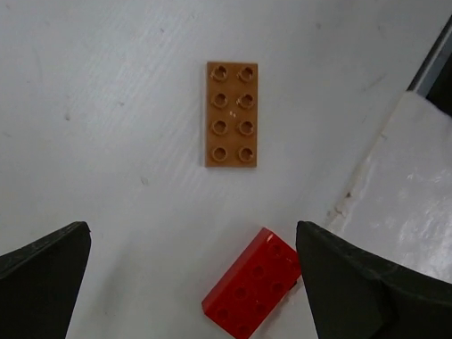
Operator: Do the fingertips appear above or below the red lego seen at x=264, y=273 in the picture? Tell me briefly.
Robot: In the picture, the fingertips are above the red lego seen at x=264, y=273.
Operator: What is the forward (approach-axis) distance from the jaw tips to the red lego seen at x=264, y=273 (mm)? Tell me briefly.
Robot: Roughly 11 mm.
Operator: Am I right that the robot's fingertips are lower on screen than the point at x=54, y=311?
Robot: No.
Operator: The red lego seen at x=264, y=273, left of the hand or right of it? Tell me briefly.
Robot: Right, judging by the image.
